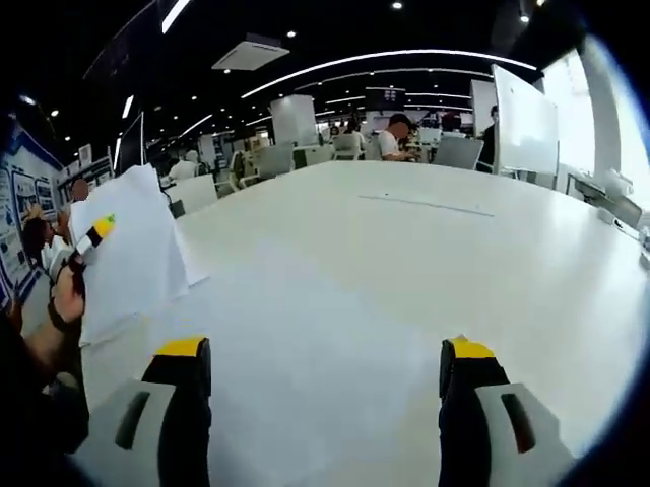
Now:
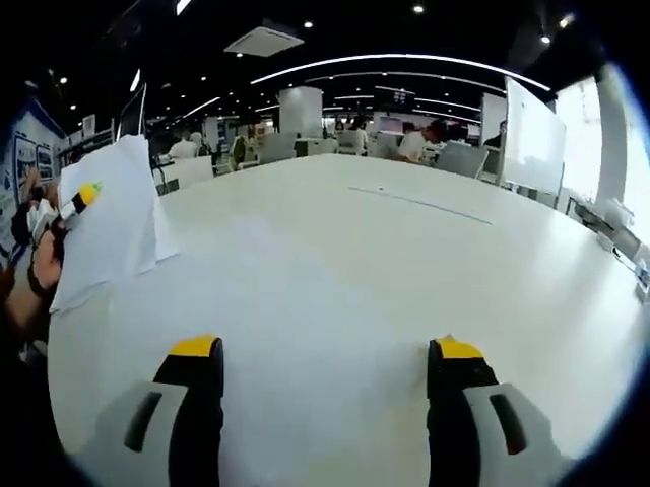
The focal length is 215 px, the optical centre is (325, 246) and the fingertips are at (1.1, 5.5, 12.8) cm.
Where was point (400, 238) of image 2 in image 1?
[410, 242]
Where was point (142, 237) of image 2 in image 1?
[168, 265]
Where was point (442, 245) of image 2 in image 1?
[448, 243]
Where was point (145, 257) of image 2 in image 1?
[174, 284]
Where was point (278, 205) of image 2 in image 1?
[292, 221]
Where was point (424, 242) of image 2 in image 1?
[431, 244]
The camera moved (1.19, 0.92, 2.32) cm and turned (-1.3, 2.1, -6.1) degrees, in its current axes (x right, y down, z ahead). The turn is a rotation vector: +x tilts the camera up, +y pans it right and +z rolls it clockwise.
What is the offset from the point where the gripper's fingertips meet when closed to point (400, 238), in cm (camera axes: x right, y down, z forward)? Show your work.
Same point in image 1: (410, 242)
Lens distortion: small
Without the rotation = (410, 242) rotated by (1.3, -2.1, 6.1) degrees = (401, 246)
Parallax in y = 246 − 238 = 8 px, too small to triangulate
Depth by eye ≈ 24.2 cm
Right of the camera ≈ 8.9 cm
Down from the camera ≈ -0.9 cm
From the fingertips = (right, down, depth) − fingertips = (8.9, -0.9, 24.2) − (1.1, 5.5, 12.8) = (7.8, -6.4, 11.4) cm
Between the fingers? no
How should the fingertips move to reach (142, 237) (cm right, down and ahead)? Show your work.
Same point in image 1: (168, 265)
Lens distortion: too large to triangulate
Depth by eye ≈ 20.0 cm
Right of the camera ≈ -23.3 cm
Down from the camera ≈ -1.1 cm
From the fingertips = (right, down, depth) − fingertips = (-23.3, -1.1, 20.0) − (1.1, 5.5, 12.8) = (-24.4, -6.6, 7.2) cm
Between the fingers? no
